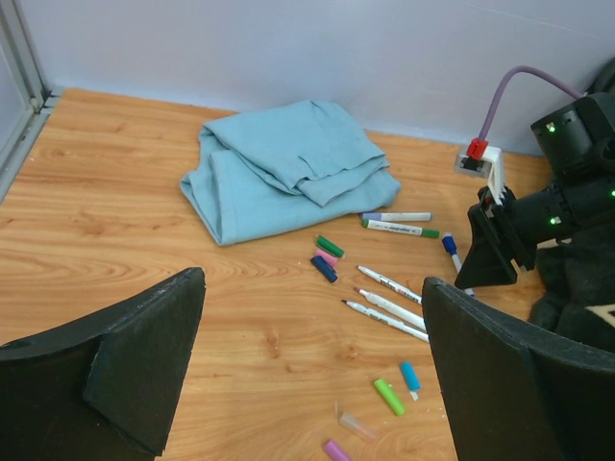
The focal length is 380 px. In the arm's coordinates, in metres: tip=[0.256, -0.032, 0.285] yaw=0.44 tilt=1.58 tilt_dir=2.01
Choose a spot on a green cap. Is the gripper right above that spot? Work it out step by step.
Green cap: pixel (381, 384)
Going straight down, the gripper lands at: (248, 436)
Gap right in the picture ≈ 0.136 m
Gap up in the picture ≈ 0.059 m
Picture right, in the arm's axes = (cos(yaw), sin(yaw)) = (cos(0.44), sin(0.44)) = (0.905, 0.426)
Picture up, in the arm's axes = (-sin(yaw), cos(yaw)) = (-0.426, 0.905)
Move = gap right * picture right + gap up * picture up = 0.136 * (0.905, 0.426) + 0.059 * (-0.426, 0.905) = (0.098, 0.111) m
New position = tip + move = (0.256, -0.032) + (0.098, 0.111) = (0.354, 0.079) m
Length of the move = sqrt(0.098^2 + 0.111^2) = 0.148 m
Lined up (within 0.02 m)? 0.148 >= 0.02, so no
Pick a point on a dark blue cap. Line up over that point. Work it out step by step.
Dark blue cap: pixel (325, 269)
Going straight down, the gripper lands at: (248, 436)
Gap right in the picture ≈ 0.072 m
Gap up in the picture ≈ 0.198 m
Picture right, in the arm's axes = (cos(yaw), sin(yaw)) = (cos(0.44), sin(0.44)) = (0.905, 0.426)
Picture up, in the arm's axes = (-sin(yaw), cos(yaw)) = (-0.426, 0.905)
Move = gap right * picture right + gap up * picture up = 0.072 * (0.905, 0.426) + 0.198 * (-0.426, 0.905) = (-0.019, 0.210) m
New position = tip + move = (0.256, -0.032) + (-0.019, 0.210) = (0.237, 0.178) m
Length of the move = sqrt((-0.019)^2 + 0.210^2) = 0.211 m
Lined up already (within 0.02 m)? 0.211 >= 0.02, so no
